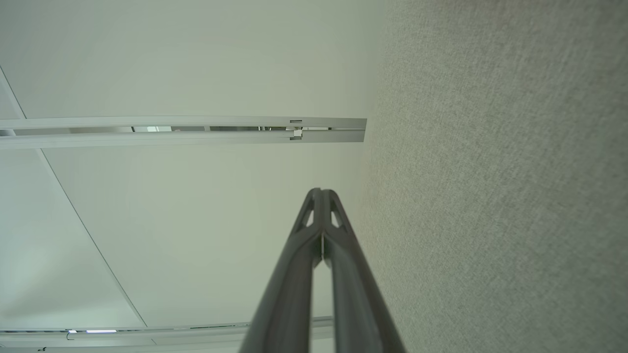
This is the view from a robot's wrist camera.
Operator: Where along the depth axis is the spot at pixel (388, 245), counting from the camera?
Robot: I'd estimate 30.9cm.
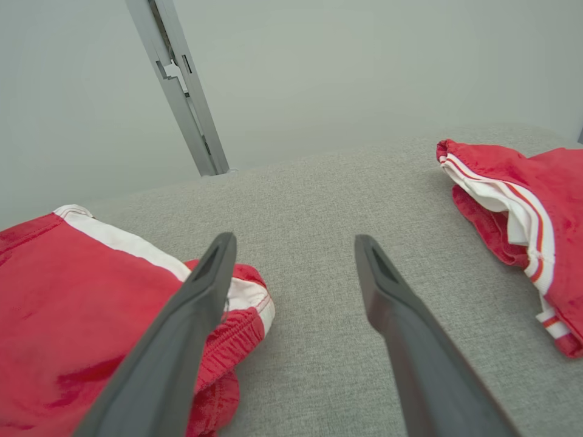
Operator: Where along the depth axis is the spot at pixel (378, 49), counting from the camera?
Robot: I'd estimate 61.5cm.
